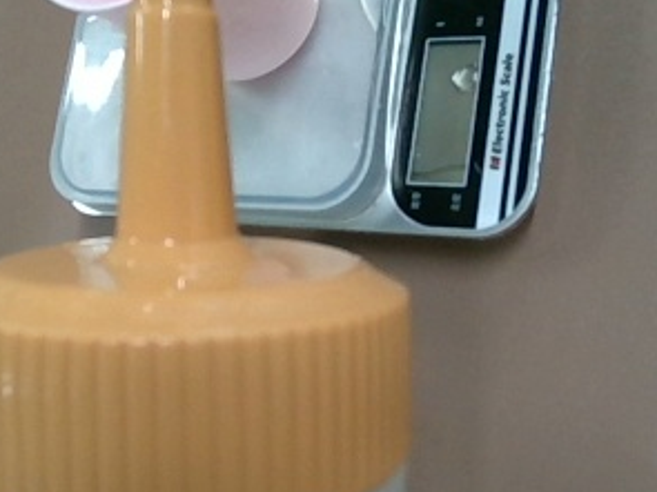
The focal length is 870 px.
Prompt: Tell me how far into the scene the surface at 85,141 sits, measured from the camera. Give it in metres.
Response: about 0.353 m

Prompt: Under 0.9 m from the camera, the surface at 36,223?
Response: yes

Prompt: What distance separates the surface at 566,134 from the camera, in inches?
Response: about 12.2 in

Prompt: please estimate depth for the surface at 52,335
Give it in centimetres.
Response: about 6.9 cm

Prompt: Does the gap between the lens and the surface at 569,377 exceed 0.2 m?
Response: yes

